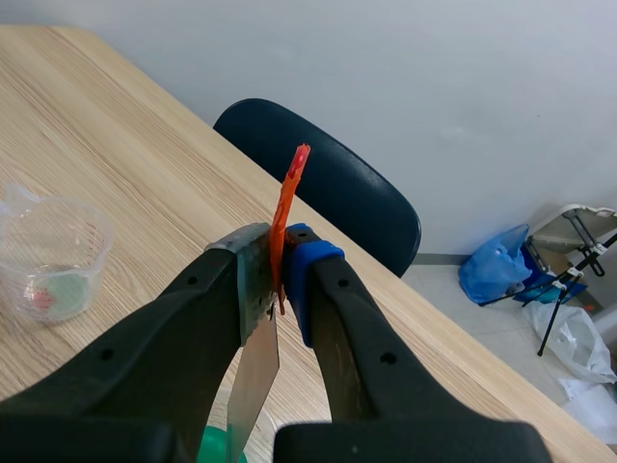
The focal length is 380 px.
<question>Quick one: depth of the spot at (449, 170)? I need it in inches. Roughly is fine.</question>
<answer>56 inches</answer>
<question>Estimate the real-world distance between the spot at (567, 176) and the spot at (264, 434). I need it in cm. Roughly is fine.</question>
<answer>177 centimeters</answer>
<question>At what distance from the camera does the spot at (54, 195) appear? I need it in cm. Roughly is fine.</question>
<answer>45 centimeters</answer>
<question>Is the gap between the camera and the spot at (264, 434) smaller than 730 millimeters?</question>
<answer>yes</answer>
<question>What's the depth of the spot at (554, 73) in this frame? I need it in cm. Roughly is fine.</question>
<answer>120 centimeters</answer>
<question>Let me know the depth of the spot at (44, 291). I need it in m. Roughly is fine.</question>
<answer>0.31 meters</answer>
